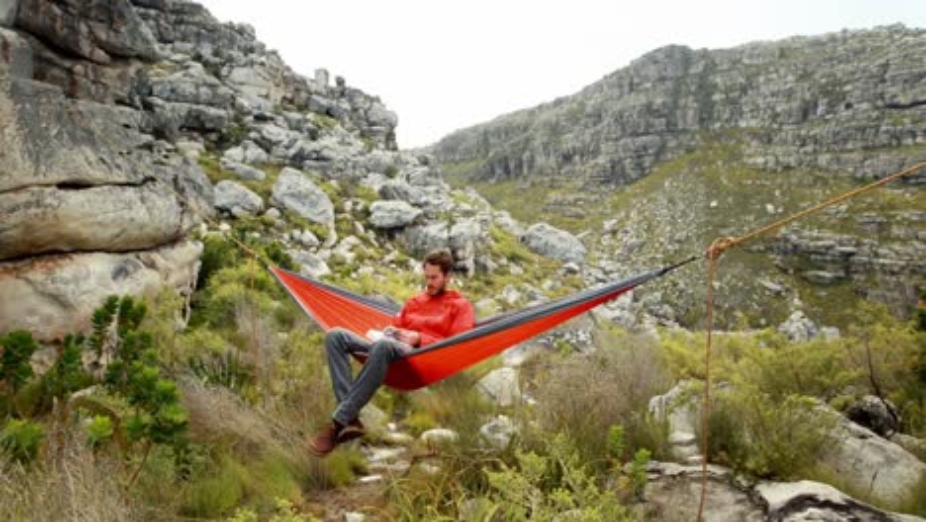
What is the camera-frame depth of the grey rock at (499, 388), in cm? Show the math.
Edge pixels: (477, 386), (519, 386)
Actual size parallel to the image plane ~ 28.1 cm
Size in the image = 519 - 477 = 42 px
Focal length ~ 550 px
Distance = focal length * actual size / size in the image = 550 * 28.1 / 42 = 368.0 cm
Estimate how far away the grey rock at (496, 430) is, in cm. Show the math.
Edge pixels: (511, 418), (485, 444)
Actual size parallel to the image plane ~ 15.6 cm
Size in the image = sqrt((511 - 485)**2 + (444 - 418)**2) = 37 px
Distance = focal length * actual size / size in the image = 550 * 15.6 / 37 = 231.9 cm
